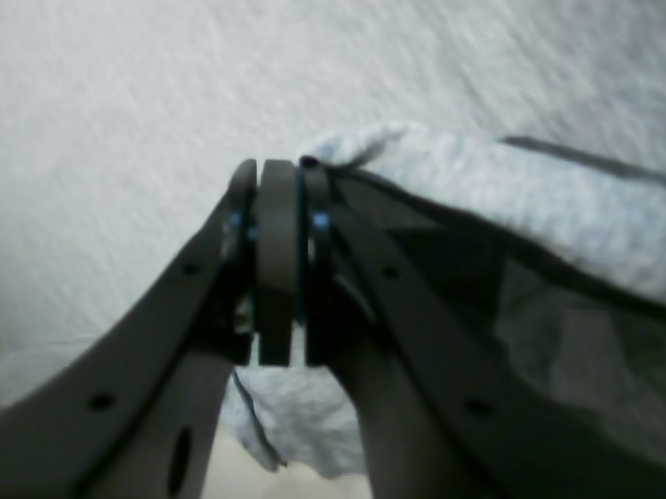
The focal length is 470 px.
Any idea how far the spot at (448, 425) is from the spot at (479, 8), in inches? 4.5 in
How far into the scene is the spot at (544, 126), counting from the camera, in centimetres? 12.9 cm
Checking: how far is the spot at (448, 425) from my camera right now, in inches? 2.2 in
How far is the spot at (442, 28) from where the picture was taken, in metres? 0.136 m
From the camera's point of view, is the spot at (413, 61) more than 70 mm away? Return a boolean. true
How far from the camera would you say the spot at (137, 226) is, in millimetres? 262 mm
